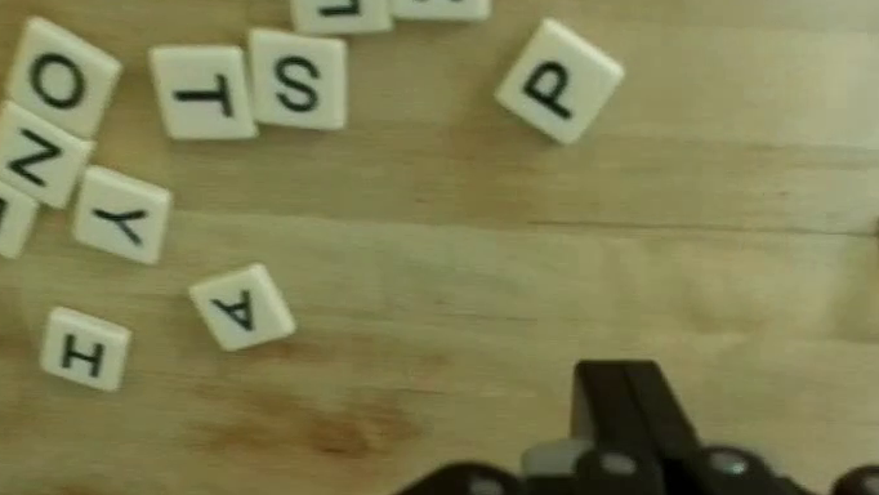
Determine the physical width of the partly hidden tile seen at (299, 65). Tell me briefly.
roughly 0.7 inches
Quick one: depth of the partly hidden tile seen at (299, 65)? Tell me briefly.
Maybe 7.4 inches.
